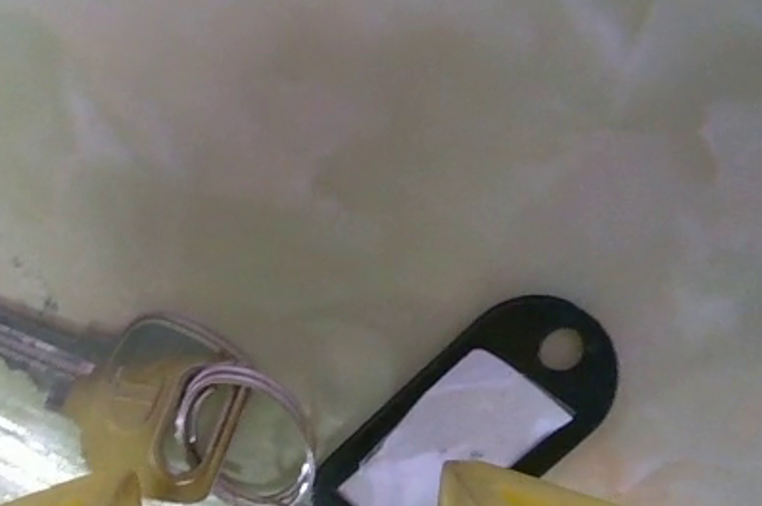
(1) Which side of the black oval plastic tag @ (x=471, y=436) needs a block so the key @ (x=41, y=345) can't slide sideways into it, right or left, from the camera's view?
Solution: left
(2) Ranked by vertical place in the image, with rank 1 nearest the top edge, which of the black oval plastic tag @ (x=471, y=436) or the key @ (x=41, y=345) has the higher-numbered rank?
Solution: the black oval plastic tag
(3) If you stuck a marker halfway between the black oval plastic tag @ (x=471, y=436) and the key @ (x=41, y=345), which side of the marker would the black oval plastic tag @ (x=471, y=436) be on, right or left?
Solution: right
